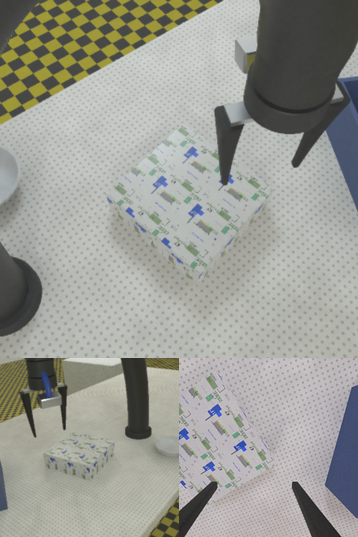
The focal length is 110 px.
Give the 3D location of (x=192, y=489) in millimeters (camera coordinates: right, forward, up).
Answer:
(-122, 168, -66)

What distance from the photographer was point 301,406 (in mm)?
194

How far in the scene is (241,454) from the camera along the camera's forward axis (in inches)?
6.24

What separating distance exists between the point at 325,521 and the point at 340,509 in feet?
0.790

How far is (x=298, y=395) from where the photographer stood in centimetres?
18.9

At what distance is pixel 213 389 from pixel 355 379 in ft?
0.736

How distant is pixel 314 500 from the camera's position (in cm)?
24.2

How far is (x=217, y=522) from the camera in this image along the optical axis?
243 millimetres

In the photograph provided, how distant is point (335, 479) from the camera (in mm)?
203

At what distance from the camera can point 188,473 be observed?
0.162 m

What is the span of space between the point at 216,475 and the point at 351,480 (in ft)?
0.676

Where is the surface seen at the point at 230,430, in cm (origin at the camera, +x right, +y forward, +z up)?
(-5.3, 15.0, 2.4)

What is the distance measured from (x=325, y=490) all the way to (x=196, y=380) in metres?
0.321

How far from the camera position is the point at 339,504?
0.247m

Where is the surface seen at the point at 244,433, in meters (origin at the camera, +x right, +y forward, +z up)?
(-0.034, 0.152, 0.019)

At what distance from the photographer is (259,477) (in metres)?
0.222

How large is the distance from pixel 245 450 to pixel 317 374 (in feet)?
0.559
